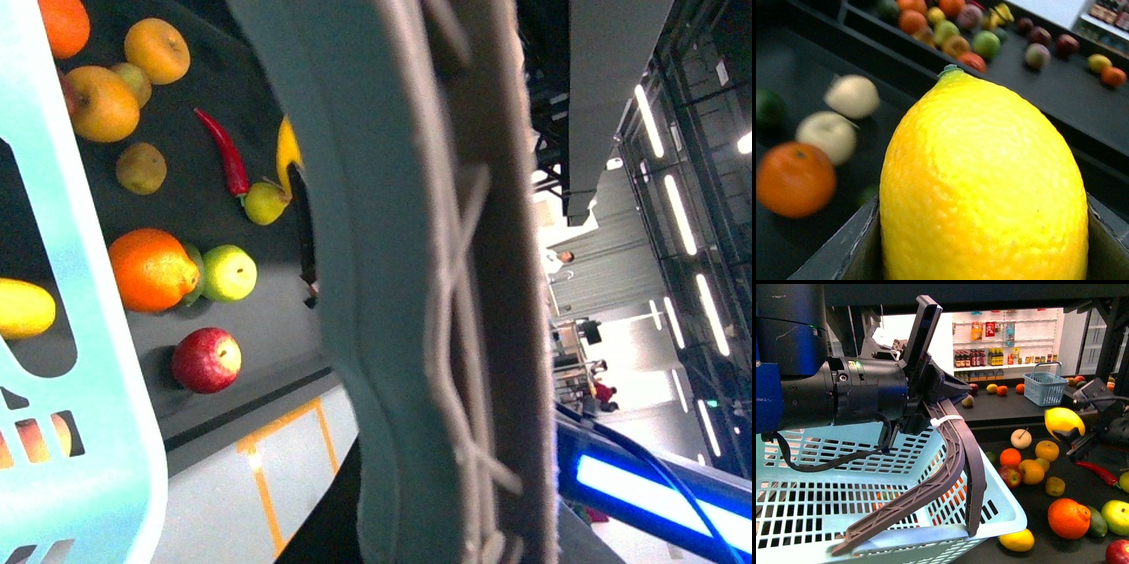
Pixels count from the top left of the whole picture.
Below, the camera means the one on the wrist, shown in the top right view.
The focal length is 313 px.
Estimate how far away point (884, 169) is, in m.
0.086
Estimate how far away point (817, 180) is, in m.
0.402
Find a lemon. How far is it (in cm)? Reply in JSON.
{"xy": [985, 201], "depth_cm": 7.0}
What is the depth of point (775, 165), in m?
0.383
